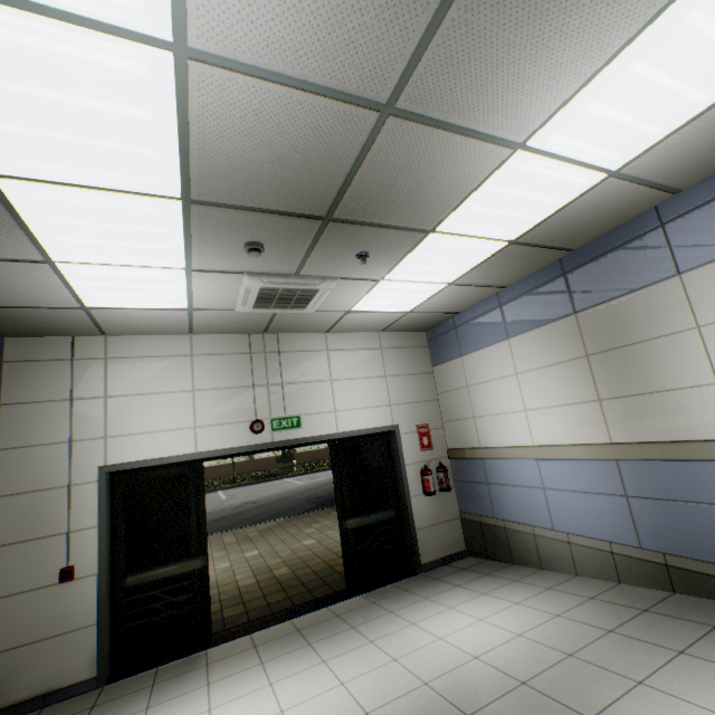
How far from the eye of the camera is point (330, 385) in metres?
5.69

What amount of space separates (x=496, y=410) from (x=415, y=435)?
146 cm

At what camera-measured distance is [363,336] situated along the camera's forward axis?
6.16 metres

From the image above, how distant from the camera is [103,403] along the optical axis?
4.43 metres

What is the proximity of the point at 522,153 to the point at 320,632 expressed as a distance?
501 cm

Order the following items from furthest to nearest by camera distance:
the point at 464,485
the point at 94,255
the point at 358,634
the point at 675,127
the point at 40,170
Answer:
the point at 464,485, the point at 358,634, the point at 94,255, the point at 675,127, the point at 40,170

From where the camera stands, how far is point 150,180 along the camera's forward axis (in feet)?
7.14

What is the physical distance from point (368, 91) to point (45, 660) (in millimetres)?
5867

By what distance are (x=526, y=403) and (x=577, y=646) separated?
2.61 meters

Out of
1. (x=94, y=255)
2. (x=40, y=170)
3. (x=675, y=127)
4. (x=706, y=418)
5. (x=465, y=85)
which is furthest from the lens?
(x=706, y=418)

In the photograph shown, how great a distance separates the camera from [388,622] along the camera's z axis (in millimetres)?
3945

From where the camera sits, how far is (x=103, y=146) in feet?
6.25

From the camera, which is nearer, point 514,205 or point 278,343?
point 514,205

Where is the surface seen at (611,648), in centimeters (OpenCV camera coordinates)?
(192, 220, 270)

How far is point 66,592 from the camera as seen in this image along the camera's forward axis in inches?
153

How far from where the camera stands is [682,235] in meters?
3.20

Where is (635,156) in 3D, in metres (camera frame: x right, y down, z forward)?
(2.04, -1.48, 2.63)

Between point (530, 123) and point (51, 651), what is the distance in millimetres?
6365

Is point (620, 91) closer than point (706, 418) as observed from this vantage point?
Yes

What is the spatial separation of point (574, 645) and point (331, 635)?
2.41 m

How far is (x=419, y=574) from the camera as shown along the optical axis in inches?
214

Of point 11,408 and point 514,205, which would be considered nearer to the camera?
point 514,205

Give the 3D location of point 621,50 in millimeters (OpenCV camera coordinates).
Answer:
(1333, -1547, 1804)
